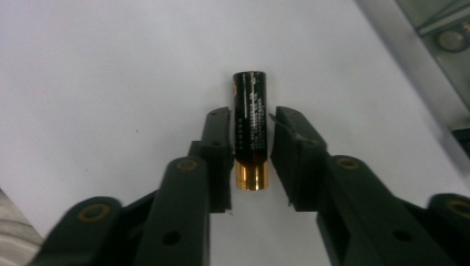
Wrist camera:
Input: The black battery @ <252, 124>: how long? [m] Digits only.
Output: 0.048
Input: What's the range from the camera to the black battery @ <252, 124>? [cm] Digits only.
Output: 8.7
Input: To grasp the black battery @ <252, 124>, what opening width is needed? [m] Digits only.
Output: 0.011
